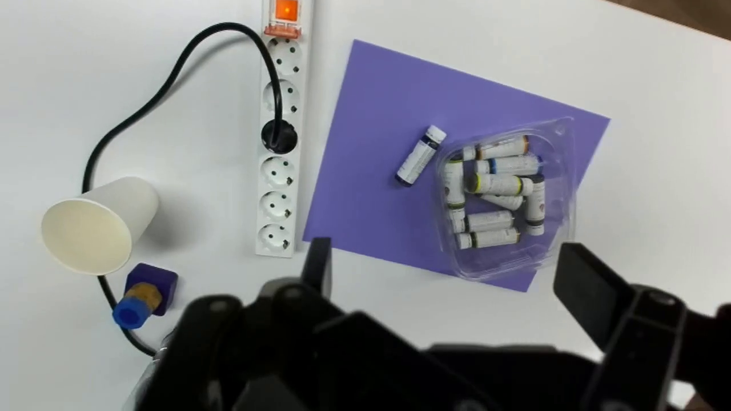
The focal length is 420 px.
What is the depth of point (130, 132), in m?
0.495
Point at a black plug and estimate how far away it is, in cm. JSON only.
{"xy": [282, 146], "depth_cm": 46.6}
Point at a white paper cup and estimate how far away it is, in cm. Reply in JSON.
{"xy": [95, 223], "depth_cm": 43.1}
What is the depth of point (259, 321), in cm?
11.2
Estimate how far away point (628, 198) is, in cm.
56.5
